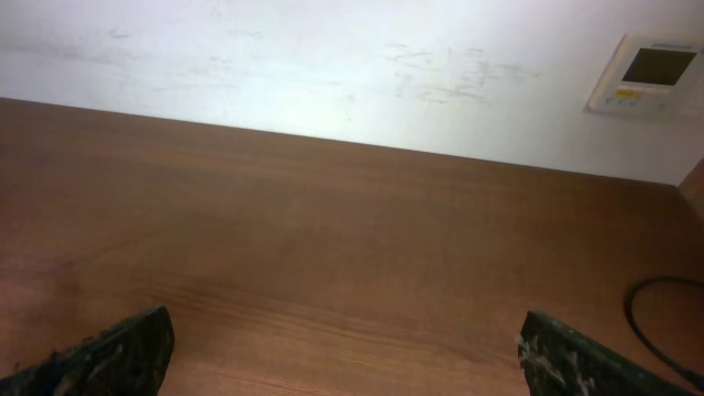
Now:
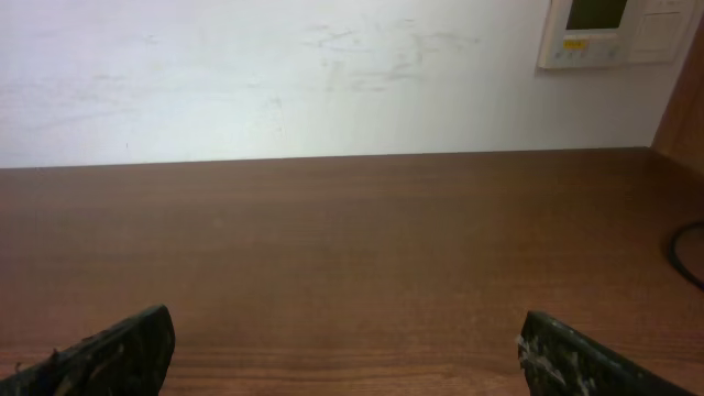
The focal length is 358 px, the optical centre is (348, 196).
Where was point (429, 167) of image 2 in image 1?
[468, 175]
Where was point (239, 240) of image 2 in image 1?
[312, 222]
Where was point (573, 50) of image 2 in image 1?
[624, 98]
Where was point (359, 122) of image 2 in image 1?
[417, 124]
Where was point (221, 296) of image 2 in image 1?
[300, 267]
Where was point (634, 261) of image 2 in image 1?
[597, 299]
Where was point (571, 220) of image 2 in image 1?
[566, 253]
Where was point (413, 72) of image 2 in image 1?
[473, 92]
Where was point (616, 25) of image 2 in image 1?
[672, 83]
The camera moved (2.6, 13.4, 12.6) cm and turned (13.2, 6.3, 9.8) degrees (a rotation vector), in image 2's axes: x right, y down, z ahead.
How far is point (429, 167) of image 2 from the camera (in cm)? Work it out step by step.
In image 1: (468, 175)
Lens distortion: small
Without the rotation = (468, 175) rotated by (-13.2, -6.3, -9.8) degrees = (428, 241)
Disparity in y = 241 − 167 = 74 px
Pixels from centre = 241 − 196 = 45 px
Depth = (focal length × move down − pixels from centre × move ahead) / disparity = (358 × 13.4 − 45 × 12.6) / 74 = (4797.2 − 567) / 74 = 4230.2 / 74 = 57.2 cm
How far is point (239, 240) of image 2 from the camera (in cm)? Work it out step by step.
In image 1: (312, 222)
Lens distortion: small
Without the rotation = (312, 222) rotated by (-13.2, -6.3, -9.8) degrees = (282, 319)
Disparity in y = 319 − 240 = 79 px
Pixels from centre = 319 − 196 = 123 px
Depth = (focal length × move down − pixels from centre × move ahead) / disparity = (358 × 13.4 − 123 × 12.6) / 79 = (4797.2 − 1549.8) / 79 = 3247.4 / 79 = 41.1 cm
